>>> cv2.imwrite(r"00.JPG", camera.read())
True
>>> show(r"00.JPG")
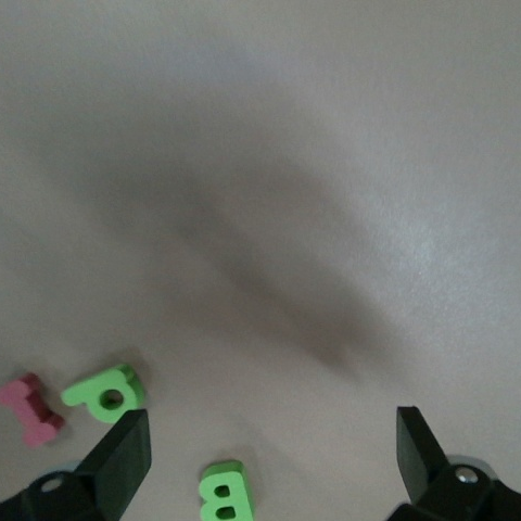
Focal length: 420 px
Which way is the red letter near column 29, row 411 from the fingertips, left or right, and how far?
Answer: Left 4.5in.
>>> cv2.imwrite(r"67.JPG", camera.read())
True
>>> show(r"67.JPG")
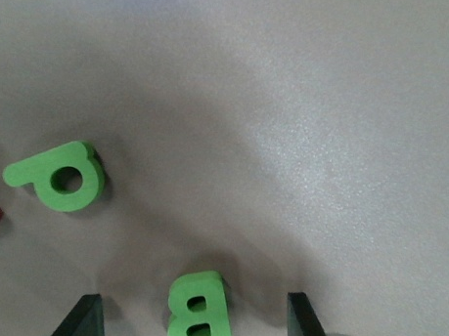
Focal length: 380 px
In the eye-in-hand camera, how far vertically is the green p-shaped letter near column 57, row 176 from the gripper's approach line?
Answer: Up 2.3in.
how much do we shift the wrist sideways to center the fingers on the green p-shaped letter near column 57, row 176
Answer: Left 2.0in.
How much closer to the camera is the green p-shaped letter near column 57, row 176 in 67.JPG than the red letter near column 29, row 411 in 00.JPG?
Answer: 2.0in.
